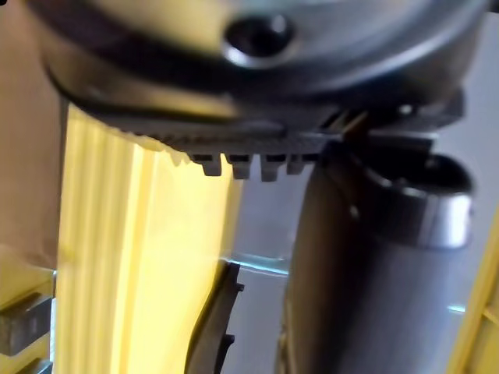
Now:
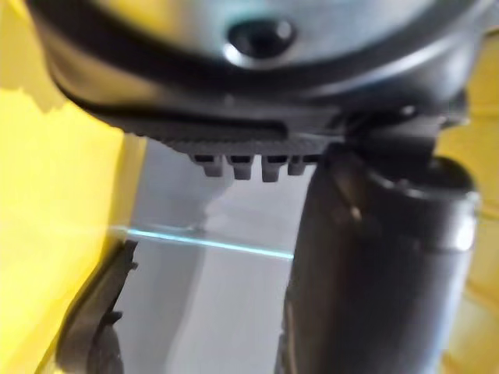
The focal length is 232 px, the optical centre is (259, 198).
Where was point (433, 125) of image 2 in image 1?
moved
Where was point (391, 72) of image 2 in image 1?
moved
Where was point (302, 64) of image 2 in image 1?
moved
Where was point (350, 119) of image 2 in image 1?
on the gripper
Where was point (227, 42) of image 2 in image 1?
moved
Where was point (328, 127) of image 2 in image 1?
on the gripper
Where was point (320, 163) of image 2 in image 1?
on the gripper
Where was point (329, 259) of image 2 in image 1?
on the gripper
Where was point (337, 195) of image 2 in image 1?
on the gripper
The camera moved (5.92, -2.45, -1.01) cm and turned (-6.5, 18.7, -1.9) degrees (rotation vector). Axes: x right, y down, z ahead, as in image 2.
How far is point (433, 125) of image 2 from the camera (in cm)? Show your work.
Same point in image 1: it moved, so can't triangulate
Depth by eye ≈ 5.2 cm
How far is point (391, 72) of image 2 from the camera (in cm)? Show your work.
Same point in image 1: it moved, so can't triangulate
Depth by eye ≈ 4.7 cm
